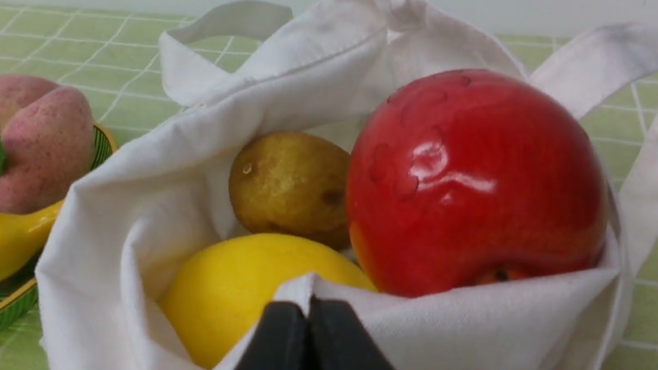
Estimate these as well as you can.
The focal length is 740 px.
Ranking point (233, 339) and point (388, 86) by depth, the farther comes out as point (388, 86).
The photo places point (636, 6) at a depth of 54.6 centimetres.
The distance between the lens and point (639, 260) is 35.2 centimetres.
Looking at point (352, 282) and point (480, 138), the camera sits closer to point (480, 138).
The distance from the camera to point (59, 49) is 56.4 centimetres.
